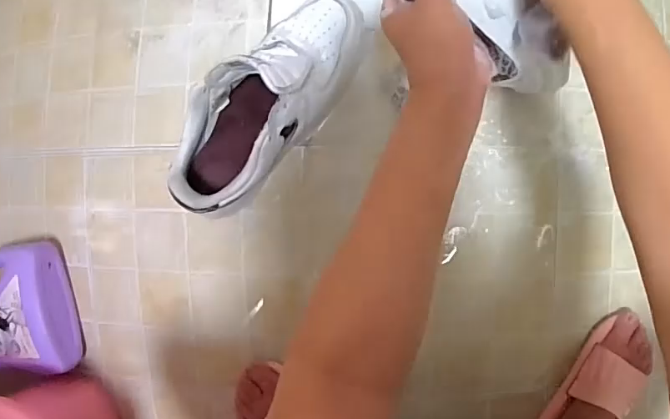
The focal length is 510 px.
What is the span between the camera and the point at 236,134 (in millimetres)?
548

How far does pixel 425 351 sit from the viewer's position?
589 millimetres

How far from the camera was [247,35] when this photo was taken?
23.01 inches

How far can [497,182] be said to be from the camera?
1.858 ft

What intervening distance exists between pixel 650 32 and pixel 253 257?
48.7 cm

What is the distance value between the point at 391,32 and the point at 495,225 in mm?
312

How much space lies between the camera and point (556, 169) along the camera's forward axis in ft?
1.87

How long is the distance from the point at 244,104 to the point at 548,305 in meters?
0.42

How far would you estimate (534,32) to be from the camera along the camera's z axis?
312 mm

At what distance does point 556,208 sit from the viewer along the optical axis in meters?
0.56

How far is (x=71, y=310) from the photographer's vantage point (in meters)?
0.61

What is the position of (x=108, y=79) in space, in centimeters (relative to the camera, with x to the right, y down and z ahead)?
(-30.2, -16.1, 60.4)

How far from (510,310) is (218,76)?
41.2cm

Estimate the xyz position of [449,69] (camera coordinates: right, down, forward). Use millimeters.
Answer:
(68, -87, 302)

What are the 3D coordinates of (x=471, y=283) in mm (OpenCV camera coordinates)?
(156, 86, 573)

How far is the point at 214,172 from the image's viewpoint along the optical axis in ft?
1.80
